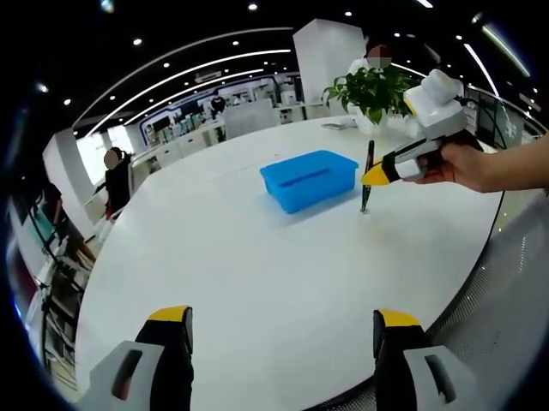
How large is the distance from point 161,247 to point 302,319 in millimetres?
315

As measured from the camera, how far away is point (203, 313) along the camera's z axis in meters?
0.197

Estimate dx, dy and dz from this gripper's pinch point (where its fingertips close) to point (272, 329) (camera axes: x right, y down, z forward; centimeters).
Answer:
(-1.6, 6.0, 5.9)

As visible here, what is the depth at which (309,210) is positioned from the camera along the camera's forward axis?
320 mm

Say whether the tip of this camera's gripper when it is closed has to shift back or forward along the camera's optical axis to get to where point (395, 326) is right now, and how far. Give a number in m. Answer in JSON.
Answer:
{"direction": "back", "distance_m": 0.044}

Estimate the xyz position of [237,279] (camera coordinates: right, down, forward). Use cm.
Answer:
(-6.4, 8.0, 23.4)

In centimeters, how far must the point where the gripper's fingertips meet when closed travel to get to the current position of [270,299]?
9.7

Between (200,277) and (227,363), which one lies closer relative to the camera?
(227,363)

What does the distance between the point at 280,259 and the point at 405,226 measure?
0.207m

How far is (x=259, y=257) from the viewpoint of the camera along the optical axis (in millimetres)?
258

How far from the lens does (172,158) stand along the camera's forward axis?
2.144 meters

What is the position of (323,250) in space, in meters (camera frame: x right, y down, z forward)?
(0.056, 0.041, 0.247)

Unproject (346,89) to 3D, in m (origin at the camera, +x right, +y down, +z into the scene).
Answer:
(0.258, -0.542, 0.567)

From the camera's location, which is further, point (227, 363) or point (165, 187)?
point (165, 187)

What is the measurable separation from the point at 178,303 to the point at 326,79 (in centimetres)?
329.2

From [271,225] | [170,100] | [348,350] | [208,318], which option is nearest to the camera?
[348,350]

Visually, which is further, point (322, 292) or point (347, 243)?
point (347, 243)

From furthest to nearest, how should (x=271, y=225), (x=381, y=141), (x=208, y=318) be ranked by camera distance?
(x=381, y=141)
(x=271, y=225)
(x=208, y=318)

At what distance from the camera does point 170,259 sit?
11.24 inches

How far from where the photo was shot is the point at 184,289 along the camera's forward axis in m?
0.229

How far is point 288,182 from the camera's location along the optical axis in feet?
1.314

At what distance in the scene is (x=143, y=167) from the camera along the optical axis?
2.650 metres

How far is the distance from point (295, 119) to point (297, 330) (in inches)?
157.25

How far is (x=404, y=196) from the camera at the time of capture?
304mm

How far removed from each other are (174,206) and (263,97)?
11.129ft

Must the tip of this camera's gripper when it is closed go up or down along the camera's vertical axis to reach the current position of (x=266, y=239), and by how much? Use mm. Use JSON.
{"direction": "up", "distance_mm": 30}

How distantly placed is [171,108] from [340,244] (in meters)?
5.819
